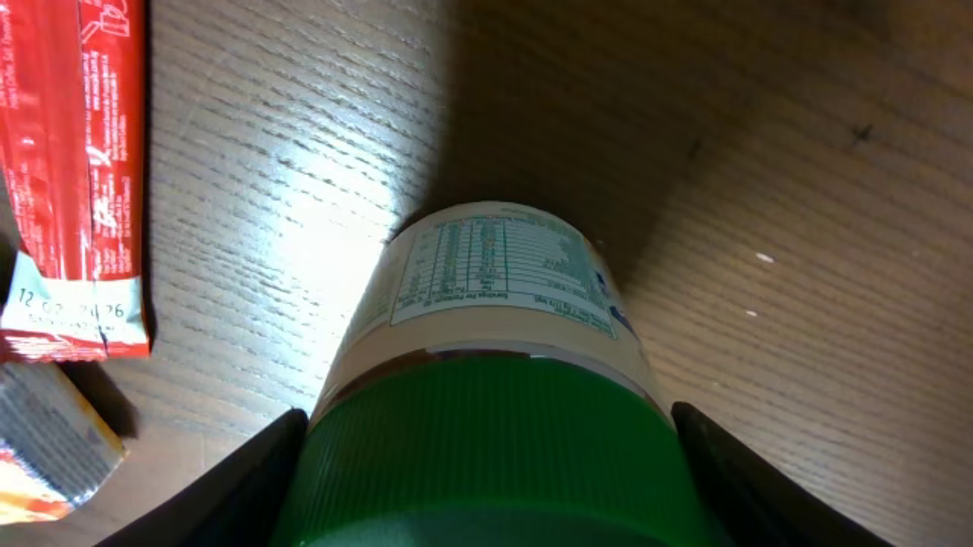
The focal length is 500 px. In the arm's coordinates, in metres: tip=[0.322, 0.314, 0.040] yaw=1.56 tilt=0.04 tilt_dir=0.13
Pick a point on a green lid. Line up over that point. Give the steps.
Green lid: at (488, 450)
Going straight down, the gripper lands at: (481, 312)
Error right in the picture ≈ 0.002 m
Error up in the picture ≈ 0.029 m, after correcting for the viewing angle (in raw pixels, the point is below the landing spot)
Picture right, in the arm's axes = (cos(yaw), sin(yaw)) = (cos(1.56), sin(1.56)) = (0.011, 1.000)
Picture up, in the arm's axes = (-sin(yaw), cos(yaw)) = (-1.000, 0.011)
Move = error right × picture right + error up × picture up = 0.002 × (0.011, 1.000) + 0.029 × (-1.000, 0.011) = (-0.029, 0.002) m
Target = tip + move = (0.322, 0.314) + (-0.029, 0.002) = (0.293, 0.316) m
Distance to move = √((-0.029)² + 0.002²) = 0.029 m
Already lined up (within 0.02 m)? 0.029 ≥ 0.02, so no
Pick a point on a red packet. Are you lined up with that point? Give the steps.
Red packet: at (72, 40)
Going straight down, the gripper lands at: (481, 312)
Error right in the picture ≈ -0.083 m
Error up in the picture ≈ 0.071 m
Picture right, in the arm's axes = (cos(yaw), sin(yaw)) = (cos(1.56), sin(1.56)) = (0.011, 1.000)
Picture up, in the arm's axes = (-sin(yaw), cos(yaw)) = (-1.000, 0.011)
Move = error right × picture right + error up × picture up = -0.083 × (0.011, 1.000) + 0.071 × (-1.000, 0.011) = (-0.072, -0.082) m
Target = tip + move = (0.322, 0.314) + (-0.072, -0.082) = (0.250, 0.232) m
Distance to move = √((-0.072)² + (-0.082)²) = 0.109 m
Lined up (within 0.02 m)? 0.109 ≥ 0.02, so no
